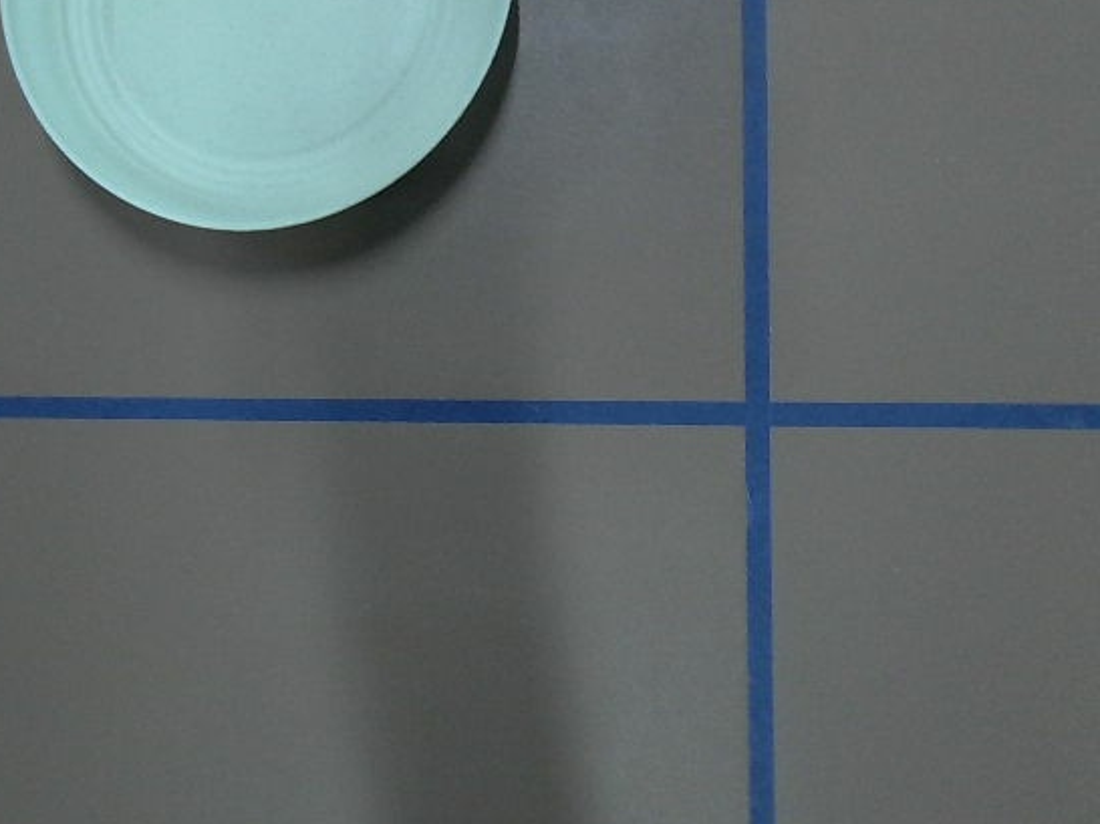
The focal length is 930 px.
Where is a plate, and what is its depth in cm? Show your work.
Position in the image: (242, 47)
Opposite edges: (11, 52), (494, 52)
Size in pixels = 494 - 11 = 483 px
Actual size ≈ 21.5 cm
Distance = focal length * actual size / size in pixels = 930 * 21.5 / 483 = 41.4 cm
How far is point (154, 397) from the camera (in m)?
0.43
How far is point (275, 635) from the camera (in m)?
0.42
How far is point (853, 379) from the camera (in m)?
0.39
